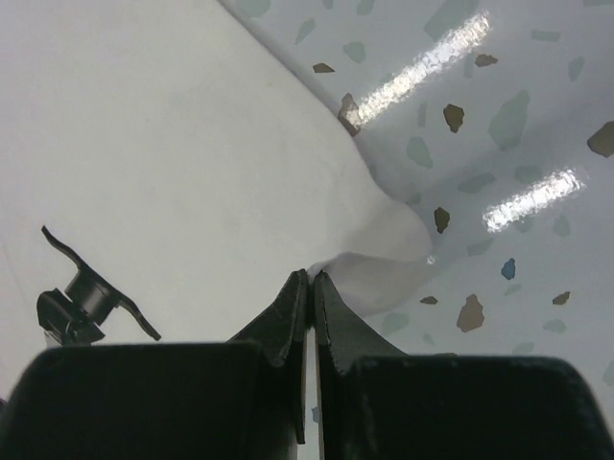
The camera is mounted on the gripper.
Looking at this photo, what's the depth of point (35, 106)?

approximately 243 mm

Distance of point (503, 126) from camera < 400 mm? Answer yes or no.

yes

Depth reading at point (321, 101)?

approximately 187 mm

